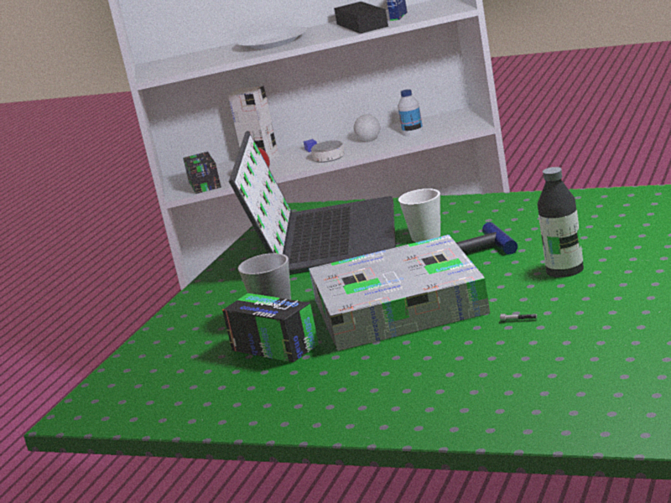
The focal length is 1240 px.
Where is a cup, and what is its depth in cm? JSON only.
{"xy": [267, 275], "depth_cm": 204.9}
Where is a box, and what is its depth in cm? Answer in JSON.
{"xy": [397, 292], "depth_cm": 195.8}
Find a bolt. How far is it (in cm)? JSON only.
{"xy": [506, 318], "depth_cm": 192.5}
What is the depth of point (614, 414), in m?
1.615
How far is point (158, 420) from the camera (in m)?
1.839
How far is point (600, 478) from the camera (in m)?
2.817
